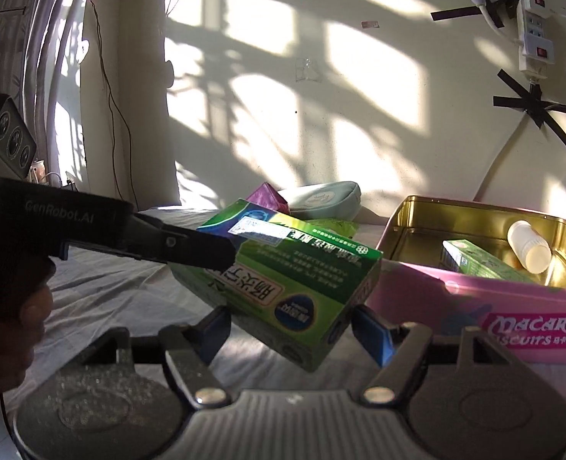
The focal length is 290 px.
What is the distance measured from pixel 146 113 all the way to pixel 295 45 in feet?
1.58

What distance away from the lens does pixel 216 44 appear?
1.820 ft

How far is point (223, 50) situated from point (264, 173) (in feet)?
1.03

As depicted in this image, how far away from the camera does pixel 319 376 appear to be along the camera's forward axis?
0.19 m

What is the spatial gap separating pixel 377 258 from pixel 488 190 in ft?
1.41

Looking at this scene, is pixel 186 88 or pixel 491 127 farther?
pixel 186 88

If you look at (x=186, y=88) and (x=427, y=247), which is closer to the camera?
(x=427, y=247)

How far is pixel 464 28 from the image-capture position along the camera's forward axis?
33.2 centimetres

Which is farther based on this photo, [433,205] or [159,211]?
[159,211]

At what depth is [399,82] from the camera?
1.406 ft

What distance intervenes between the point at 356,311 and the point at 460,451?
96 millimetres

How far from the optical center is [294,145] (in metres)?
0.56

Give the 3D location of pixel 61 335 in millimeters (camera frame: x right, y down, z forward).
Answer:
(-249, 113, 231)

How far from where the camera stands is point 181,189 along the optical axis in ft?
2.44

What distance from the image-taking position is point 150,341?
0.263ft

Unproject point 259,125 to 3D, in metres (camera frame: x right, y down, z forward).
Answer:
(-0.052, -0.224, 0.582)

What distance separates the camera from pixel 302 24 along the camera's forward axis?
0.46 meters

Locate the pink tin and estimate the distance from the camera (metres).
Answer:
(479, 299), 0.164 metres

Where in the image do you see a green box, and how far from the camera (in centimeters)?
(288, 280), 13.7 centimeters
